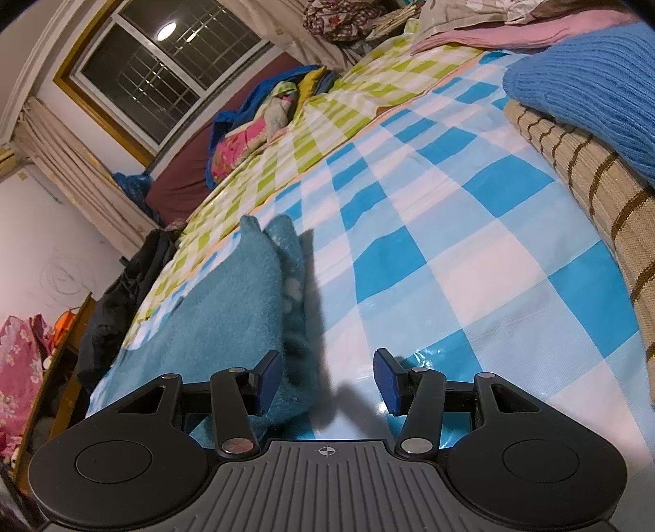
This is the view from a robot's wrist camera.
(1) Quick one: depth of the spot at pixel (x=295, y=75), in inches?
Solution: It's roughly 58.7 inches from the lens.
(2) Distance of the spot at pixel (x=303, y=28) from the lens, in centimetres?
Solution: It's about 139.4 centimetres away.
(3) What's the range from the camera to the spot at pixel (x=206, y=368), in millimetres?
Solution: Estimated at 236 millimetres.
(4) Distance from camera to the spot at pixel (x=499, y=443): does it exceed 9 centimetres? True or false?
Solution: false
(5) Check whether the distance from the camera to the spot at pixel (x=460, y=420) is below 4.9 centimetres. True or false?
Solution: false
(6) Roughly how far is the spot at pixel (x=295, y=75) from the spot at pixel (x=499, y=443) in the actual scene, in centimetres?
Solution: ~192.7 centimetres
